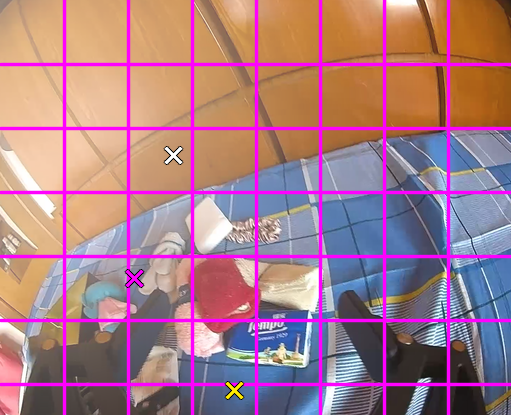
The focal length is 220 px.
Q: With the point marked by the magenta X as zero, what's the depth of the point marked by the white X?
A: 10.3 cm
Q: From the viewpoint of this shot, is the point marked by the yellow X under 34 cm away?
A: yes
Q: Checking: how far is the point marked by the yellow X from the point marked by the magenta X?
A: 26.5 cm
